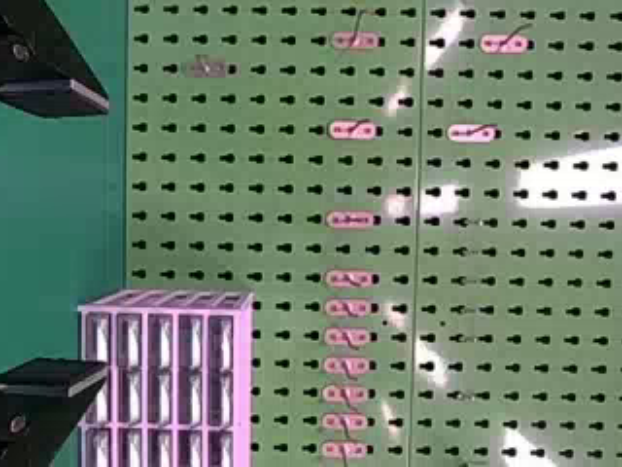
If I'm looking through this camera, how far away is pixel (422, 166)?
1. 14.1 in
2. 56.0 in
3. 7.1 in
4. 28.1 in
4.
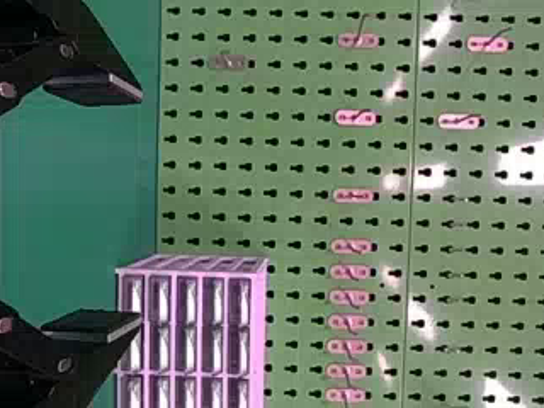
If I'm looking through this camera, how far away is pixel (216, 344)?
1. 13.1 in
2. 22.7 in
2.
